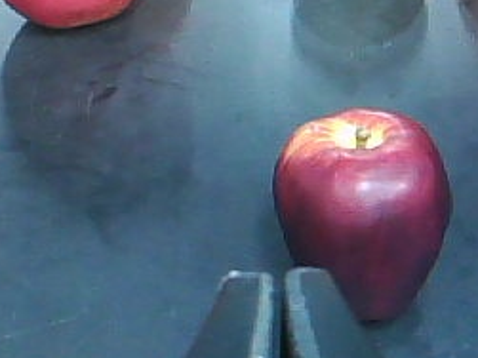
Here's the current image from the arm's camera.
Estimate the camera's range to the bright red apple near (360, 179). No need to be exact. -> 0.37 m
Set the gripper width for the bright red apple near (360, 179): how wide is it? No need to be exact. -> 0.07 m
